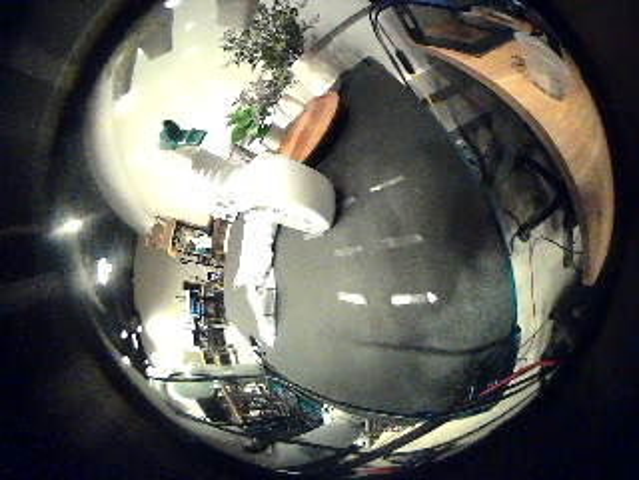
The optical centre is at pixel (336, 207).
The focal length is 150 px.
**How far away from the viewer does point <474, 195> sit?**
122 mm

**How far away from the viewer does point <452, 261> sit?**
119 mm

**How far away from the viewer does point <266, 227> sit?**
332 mm

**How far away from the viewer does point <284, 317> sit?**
247 mm

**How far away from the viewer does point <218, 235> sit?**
1280 mm

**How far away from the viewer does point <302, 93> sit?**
521 mm

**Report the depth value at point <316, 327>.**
193 mm

